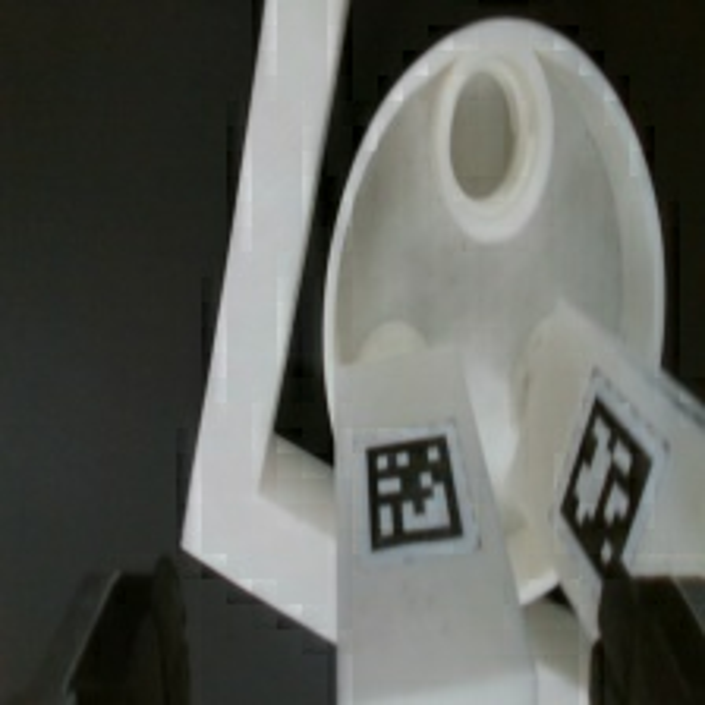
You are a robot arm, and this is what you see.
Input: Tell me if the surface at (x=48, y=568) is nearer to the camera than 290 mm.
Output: Yes
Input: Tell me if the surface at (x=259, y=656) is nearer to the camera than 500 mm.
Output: Yes
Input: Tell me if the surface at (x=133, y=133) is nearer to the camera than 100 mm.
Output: No
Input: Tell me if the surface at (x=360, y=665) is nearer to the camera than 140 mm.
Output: Yes
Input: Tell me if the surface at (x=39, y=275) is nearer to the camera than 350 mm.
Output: Yes
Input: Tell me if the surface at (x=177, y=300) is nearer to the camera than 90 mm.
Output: No
